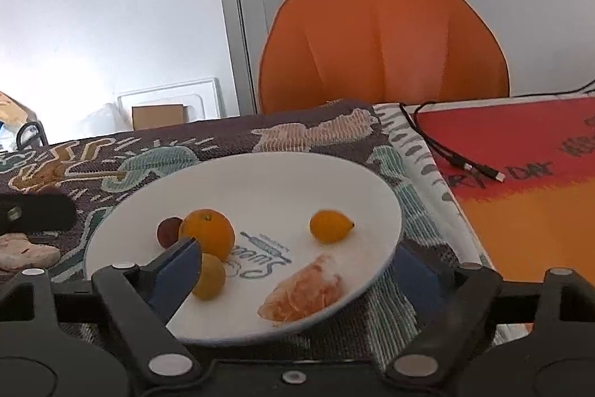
<question>Sweeping a vertical line from the image's left edge toward its right, would it reach the dull yellow-orange fruit at pixel column 331, row 225 before the large orange at pixel column 209, row 228?</question>
<answer>No</answer>
<question>If the large orange at pixel column 209, row 228 were mistakenly moved to exactly where the dull yellow-orange fruit at pixel column 331, row 225 is, would it shift to the left or right?</question>
<answer>Right</answer>
